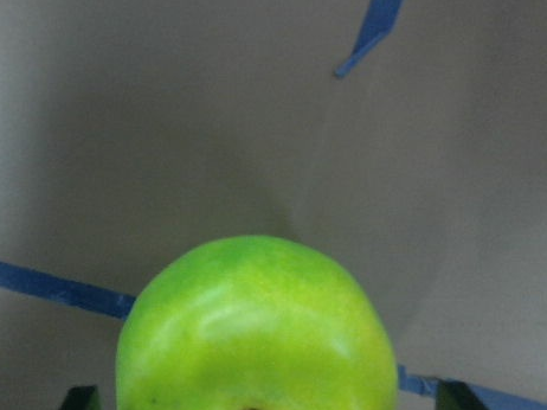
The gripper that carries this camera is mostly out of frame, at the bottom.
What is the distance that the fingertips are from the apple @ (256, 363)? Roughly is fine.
~0.03 m

